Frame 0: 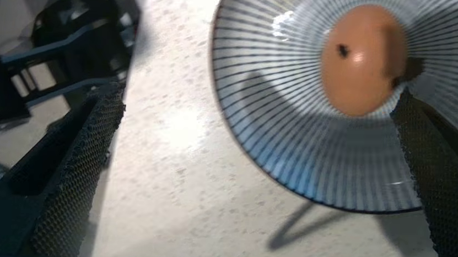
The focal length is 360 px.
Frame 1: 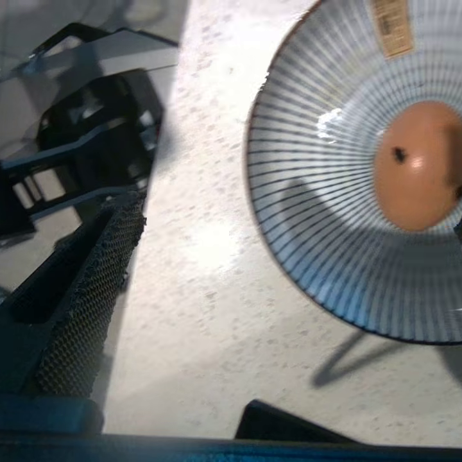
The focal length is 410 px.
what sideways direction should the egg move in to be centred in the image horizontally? left
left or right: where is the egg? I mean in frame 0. right
